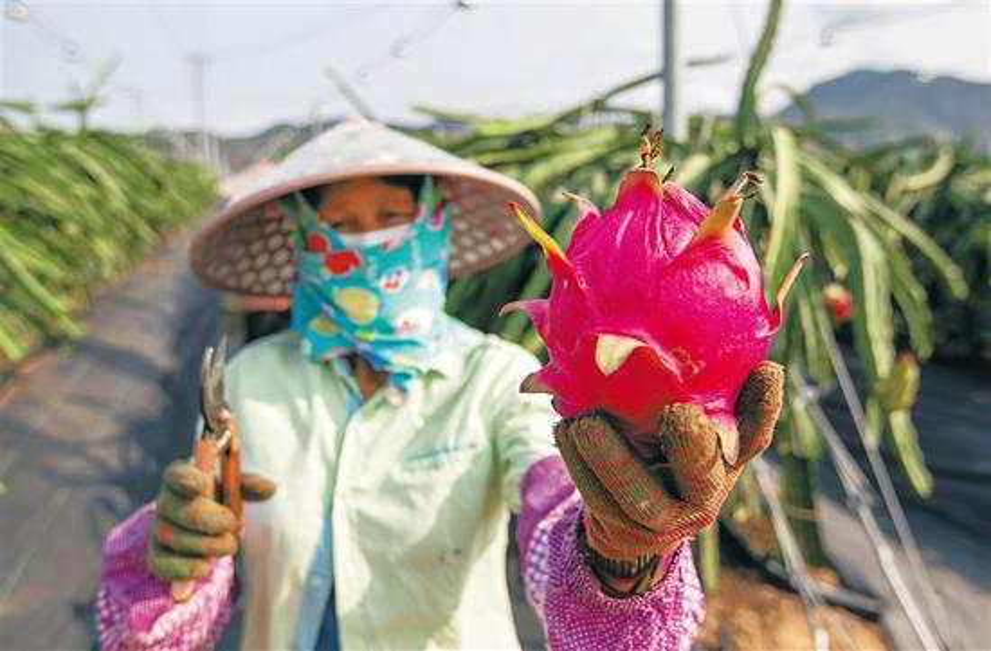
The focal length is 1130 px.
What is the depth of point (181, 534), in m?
0.864
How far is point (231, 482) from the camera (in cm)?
88.8
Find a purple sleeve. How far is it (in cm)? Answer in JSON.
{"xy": [152, 601], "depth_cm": 91.2}
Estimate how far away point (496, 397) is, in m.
0.995
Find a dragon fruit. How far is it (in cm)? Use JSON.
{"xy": [653, 305], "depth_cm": 64.1}
